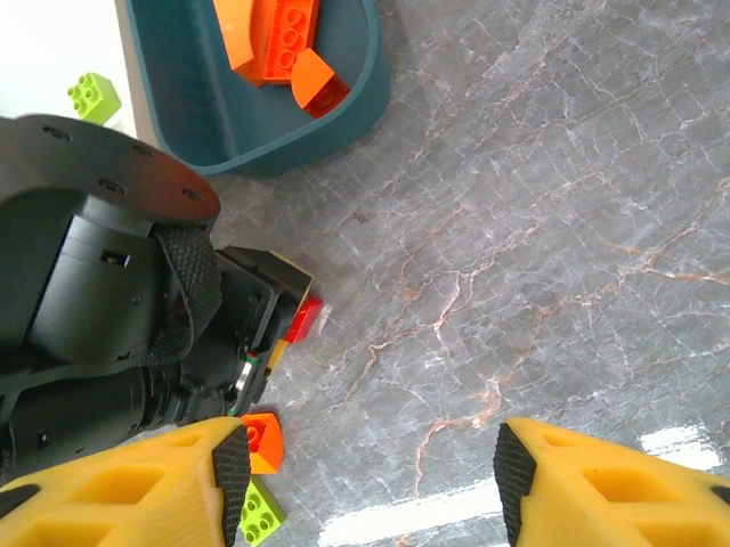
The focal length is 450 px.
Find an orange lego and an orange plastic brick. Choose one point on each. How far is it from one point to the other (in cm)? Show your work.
Orange lego: pixel (294, 17), depth: about 31.6 cm
Orange plastic brick: pixel (317, 90), depth: about 29.1 cm
Difference across the image: about 6.6 cm
Depth difference = 31.6 - 29.1 = 2.5 cm
Total distance = sqrt(difference across the image^2 + depth difference^2) = sqrt(6.6^2 + 2.5^2) = 7.1 cm
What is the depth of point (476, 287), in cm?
28.6
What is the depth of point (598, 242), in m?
0.26
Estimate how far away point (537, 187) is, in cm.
27.5
